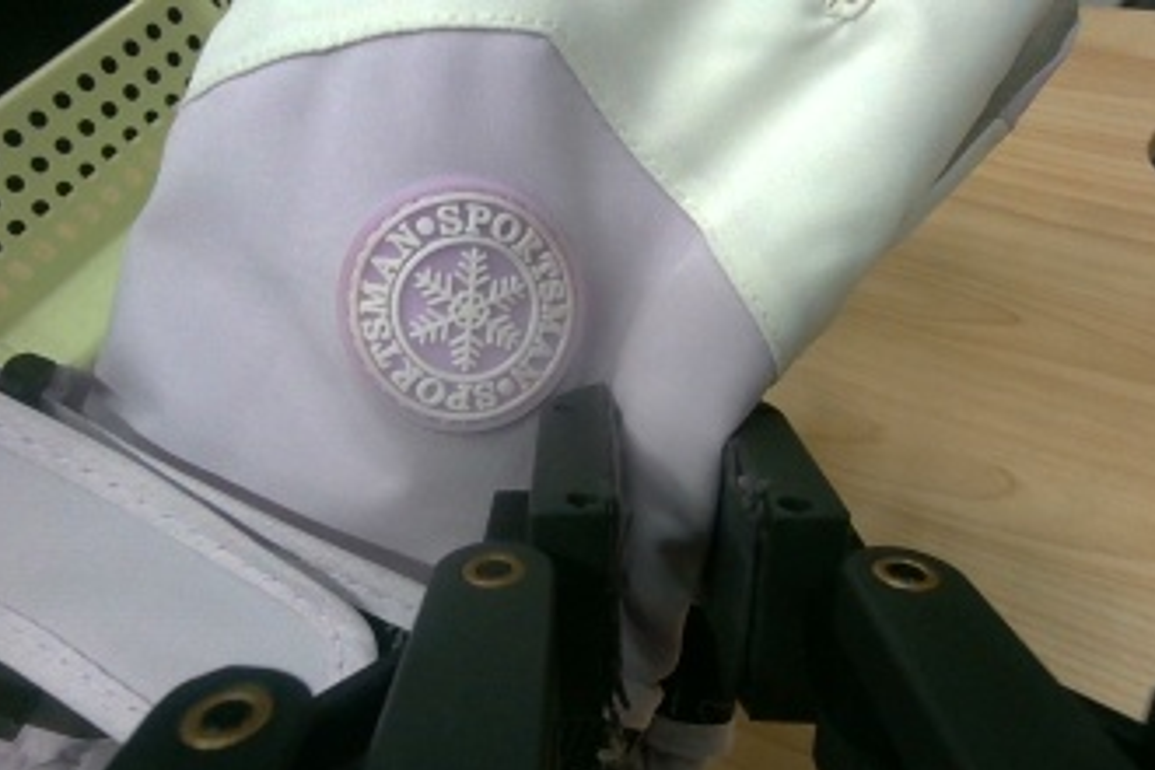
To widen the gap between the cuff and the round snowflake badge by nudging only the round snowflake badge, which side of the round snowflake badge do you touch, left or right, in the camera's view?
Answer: right
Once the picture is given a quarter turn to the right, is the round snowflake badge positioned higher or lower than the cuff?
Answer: higher
